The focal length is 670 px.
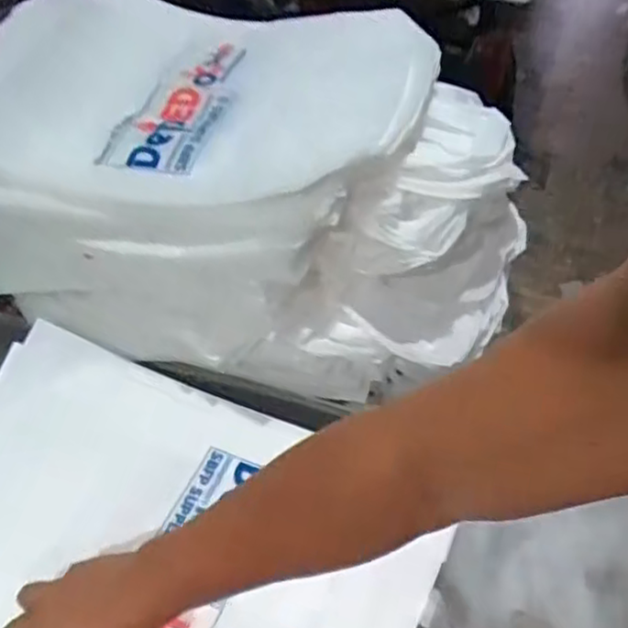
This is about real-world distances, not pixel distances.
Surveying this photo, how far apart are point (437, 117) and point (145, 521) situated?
1.623 ft

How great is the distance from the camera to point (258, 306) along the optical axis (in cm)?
61.3

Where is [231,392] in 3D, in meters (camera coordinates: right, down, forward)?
(-0.085, 0.084, 0.722)

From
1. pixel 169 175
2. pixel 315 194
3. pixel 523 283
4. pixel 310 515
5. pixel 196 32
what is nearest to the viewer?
pixel 310 515

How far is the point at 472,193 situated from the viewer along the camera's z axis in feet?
2.07

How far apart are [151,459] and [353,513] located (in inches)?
13.11

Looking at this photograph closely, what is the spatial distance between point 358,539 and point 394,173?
0.37 meters

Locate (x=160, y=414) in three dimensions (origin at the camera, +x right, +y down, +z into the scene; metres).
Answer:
(-0.147, 0.100, 0.675)

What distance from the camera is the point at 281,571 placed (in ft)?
1.38

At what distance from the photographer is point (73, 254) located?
688mm

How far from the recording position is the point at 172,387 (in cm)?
70.3

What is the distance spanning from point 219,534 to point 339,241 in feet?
1.02

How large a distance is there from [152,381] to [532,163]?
1.95 meters

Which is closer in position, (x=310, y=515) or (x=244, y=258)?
(x=310, y=515)

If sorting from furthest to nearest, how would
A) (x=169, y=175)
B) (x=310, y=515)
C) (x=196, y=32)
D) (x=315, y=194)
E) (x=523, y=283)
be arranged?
(x=523, y=283)
(x=196, y=32)
(x=169, y=175)
(x=315, y=194)
(x=310, y=515)

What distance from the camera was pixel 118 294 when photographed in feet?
2.30

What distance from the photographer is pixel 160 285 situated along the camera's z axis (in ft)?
2.17

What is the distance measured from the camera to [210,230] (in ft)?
2.04

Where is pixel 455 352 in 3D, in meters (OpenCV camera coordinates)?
(0.141, 0.038, 0.652)

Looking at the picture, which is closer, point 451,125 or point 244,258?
point 244,258

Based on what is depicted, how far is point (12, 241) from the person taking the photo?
0.70 m

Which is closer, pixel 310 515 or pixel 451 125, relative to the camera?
pixel 310 515

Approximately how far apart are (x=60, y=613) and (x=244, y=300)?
0.928ft
